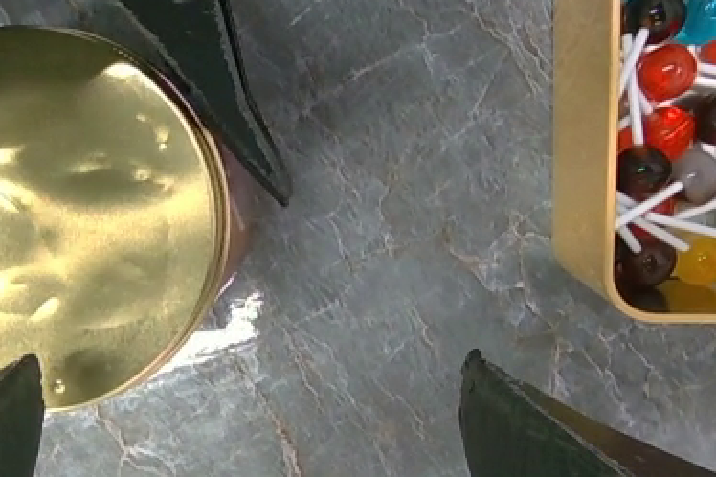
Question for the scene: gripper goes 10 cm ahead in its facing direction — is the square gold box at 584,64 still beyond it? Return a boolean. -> false
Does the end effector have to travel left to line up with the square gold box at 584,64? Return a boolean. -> false
